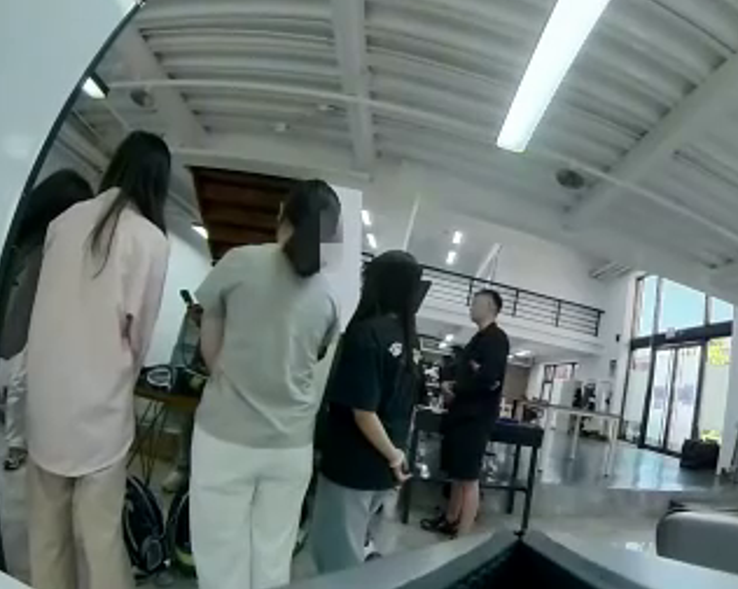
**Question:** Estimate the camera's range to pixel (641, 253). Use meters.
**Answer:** 2.723

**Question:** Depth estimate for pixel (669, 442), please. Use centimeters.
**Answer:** 342.5

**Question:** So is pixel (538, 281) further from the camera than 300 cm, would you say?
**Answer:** yes

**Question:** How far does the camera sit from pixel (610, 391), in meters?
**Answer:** 4.105

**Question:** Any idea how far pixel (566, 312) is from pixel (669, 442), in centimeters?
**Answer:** 253.9

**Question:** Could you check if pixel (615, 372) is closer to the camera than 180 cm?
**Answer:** no

